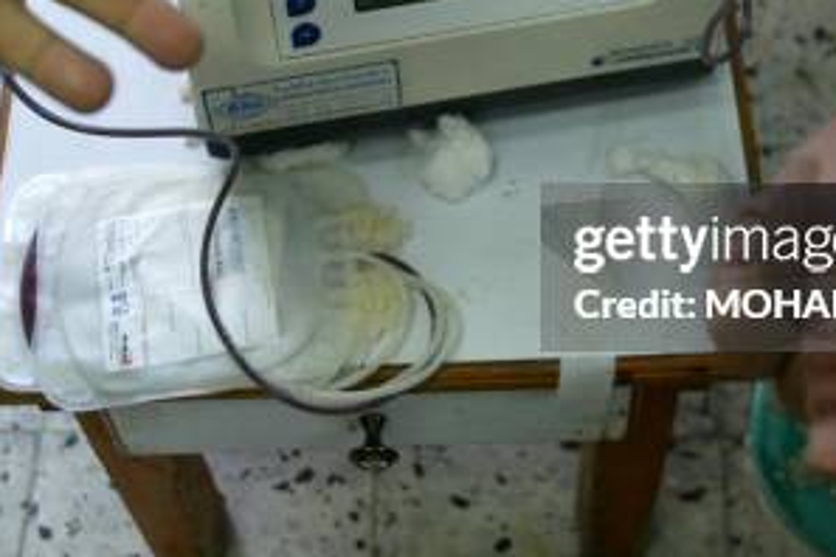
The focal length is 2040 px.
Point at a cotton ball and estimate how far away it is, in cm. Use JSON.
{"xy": [665, 167], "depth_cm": 96.0}
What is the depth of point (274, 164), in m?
0.969
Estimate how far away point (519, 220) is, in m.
0.958
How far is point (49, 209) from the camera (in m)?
0.962
